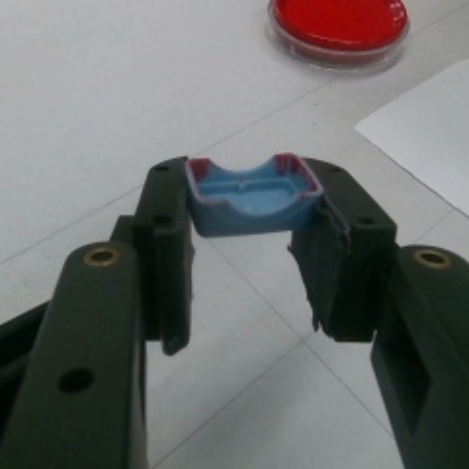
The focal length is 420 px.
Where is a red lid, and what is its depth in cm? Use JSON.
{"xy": [341, 24], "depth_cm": 23.3}
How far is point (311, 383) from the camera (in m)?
0.136
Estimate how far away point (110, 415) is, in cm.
4.9
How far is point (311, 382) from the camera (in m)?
0.137
